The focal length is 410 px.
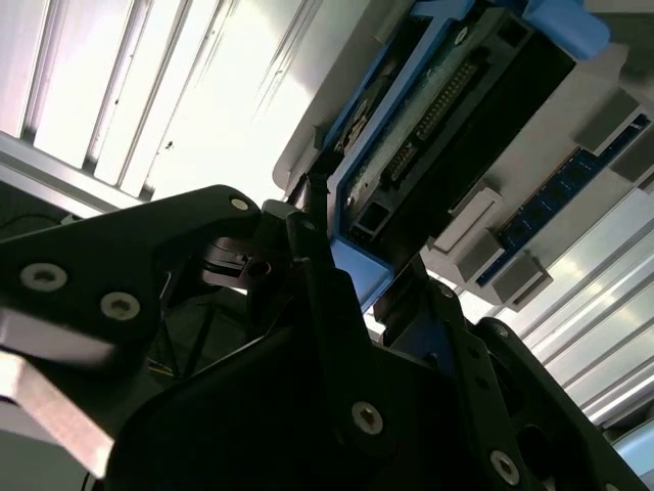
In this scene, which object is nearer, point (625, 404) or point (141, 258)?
point (141, 258)

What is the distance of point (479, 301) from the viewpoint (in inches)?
12.86

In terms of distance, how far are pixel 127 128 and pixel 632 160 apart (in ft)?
1.04

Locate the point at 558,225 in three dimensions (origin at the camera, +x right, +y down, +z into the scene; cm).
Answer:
(16.4, -1.3, 28.3)

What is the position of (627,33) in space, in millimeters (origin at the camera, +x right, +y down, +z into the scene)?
(90, -63, 120)

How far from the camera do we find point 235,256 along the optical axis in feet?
0.35

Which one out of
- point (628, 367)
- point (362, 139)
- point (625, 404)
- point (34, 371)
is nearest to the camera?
point (34, 371)

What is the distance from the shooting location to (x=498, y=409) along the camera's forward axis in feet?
0.26

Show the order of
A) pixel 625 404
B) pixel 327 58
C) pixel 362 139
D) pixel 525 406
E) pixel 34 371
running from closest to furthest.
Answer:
pixel 34 371, pixel 525 406, pixel 362 139, pixel 327 58, pixel 625 404

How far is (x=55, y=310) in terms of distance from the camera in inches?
2.31

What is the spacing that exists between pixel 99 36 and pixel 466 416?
0.27 metres

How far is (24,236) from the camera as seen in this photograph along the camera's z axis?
6.7 centimetres

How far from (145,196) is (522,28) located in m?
0.26

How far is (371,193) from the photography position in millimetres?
109

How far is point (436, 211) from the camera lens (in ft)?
0.35

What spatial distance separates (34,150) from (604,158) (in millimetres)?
352

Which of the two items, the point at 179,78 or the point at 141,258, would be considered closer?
the point at 141,258

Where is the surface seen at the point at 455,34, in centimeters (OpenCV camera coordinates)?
(3.6, -5.7, 11.1)

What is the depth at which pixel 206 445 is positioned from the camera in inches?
2.27

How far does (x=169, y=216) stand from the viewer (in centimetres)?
9.0

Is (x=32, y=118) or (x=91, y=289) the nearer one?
(x=91, y=289)

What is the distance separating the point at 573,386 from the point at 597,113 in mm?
260

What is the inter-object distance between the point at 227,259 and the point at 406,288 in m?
0.06
